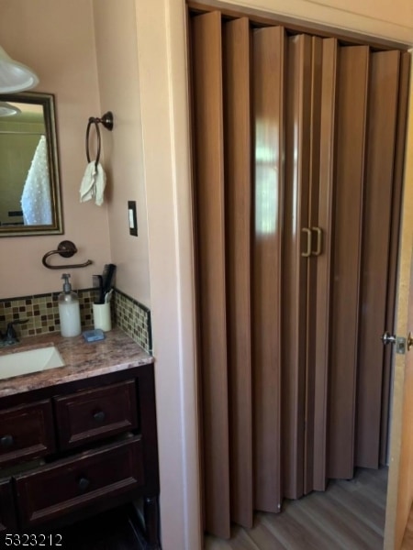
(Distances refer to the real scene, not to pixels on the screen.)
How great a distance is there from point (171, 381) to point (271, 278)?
0.56 m

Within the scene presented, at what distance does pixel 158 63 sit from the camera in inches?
49.9

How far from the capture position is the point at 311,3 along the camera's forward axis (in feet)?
4.68

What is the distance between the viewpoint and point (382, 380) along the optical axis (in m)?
1.99

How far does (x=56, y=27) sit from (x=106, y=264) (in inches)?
38.5

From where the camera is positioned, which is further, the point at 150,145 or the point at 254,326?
the point at 254,326

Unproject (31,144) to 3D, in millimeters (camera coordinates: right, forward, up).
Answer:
(-704, 1622, 527)

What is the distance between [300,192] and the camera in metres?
1.61

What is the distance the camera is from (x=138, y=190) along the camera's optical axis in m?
1.39

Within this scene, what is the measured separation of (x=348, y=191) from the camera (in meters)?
1.75

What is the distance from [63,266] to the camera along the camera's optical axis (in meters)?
1.74

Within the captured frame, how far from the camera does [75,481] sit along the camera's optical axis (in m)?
1.36

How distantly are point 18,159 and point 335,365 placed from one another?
1649 millimetres

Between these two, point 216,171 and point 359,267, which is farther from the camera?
point 359,267

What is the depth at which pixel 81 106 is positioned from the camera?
169cm

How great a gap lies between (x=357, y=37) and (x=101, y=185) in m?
1.17

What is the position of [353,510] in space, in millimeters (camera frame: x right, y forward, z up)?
(670, 1831, -1070)

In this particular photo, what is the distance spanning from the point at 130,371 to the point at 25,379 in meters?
0.33

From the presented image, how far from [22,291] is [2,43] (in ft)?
3.15

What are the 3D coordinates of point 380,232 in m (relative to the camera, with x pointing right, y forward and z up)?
(0.80, 1.85, 0.20)
